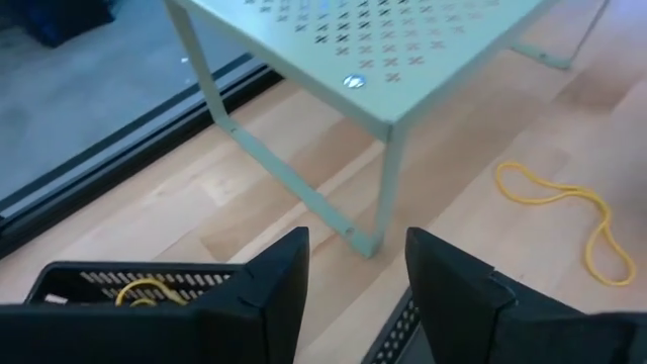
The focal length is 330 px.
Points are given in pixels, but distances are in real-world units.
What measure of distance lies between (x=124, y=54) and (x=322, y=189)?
2194 mm

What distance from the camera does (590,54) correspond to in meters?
0.37

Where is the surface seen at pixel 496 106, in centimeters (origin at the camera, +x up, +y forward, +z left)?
(8.1, 33.5, -17.6)

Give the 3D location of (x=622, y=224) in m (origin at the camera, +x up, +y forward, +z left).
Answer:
(-0.031, 0.254, -0.232)

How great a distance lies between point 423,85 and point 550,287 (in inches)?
7.51

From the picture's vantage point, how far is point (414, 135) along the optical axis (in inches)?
12.77

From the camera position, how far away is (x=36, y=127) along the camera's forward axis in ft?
5.38

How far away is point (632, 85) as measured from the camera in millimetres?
335

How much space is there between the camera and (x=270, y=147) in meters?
0.33

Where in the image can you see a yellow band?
(142, 291)

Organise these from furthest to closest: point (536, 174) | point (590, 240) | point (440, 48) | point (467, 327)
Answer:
point (536, 174), point (590, 240), point (440, 48), point (467, 327)

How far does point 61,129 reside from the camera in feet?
5.30

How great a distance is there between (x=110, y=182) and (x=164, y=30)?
7.097 ft

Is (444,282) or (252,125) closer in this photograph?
(444,282)

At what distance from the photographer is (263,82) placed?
0.38 m

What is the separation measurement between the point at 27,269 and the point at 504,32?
0.39 metres

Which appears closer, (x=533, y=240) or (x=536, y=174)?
(x=533, y=240)

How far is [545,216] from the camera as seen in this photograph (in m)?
0.26
